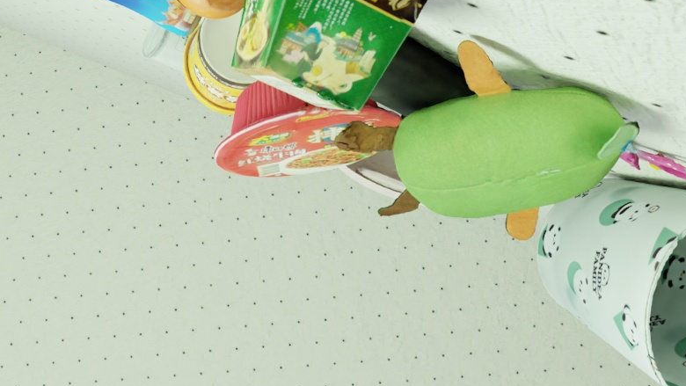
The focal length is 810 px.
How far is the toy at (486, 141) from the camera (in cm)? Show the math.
Edges: (335, 143), (638, 128)
True span ≈ 26.4 cm
Apparent span = √((638 − 335)² + (143 − 128)²) = 303 px
Distance = focal length × true span ÷ apparent span = 810 × 26.4 ÷ 303 = 70.6 cm
